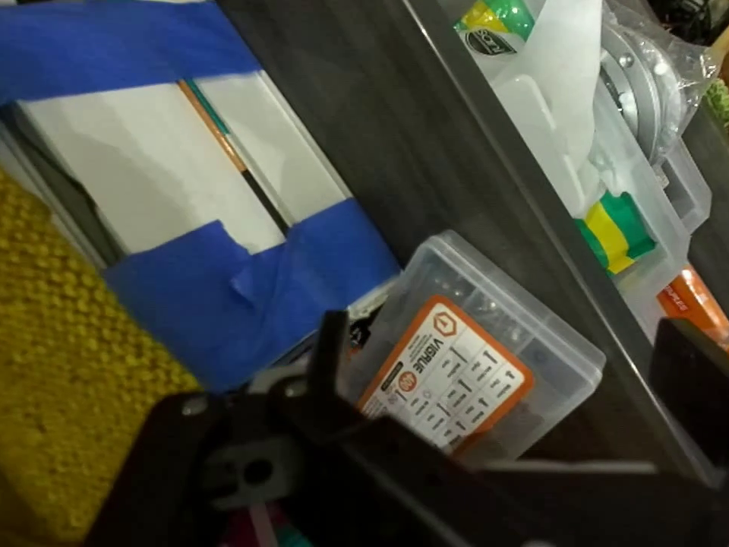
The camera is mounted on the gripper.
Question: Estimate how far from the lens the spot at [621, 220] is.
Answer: 363 mm

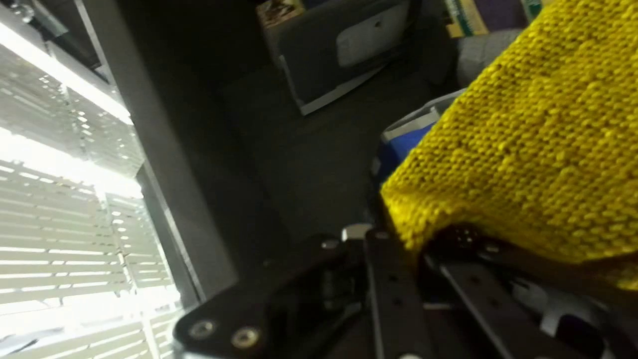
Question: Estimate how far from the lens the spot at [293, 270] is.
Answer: 105 mm

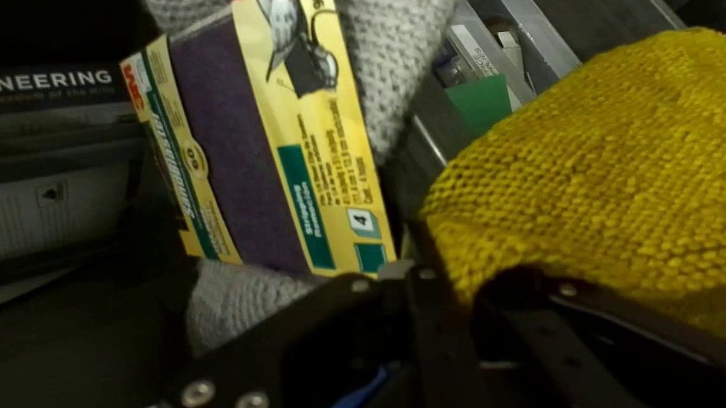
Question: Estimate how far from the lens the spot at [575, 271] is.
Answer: 123 mm

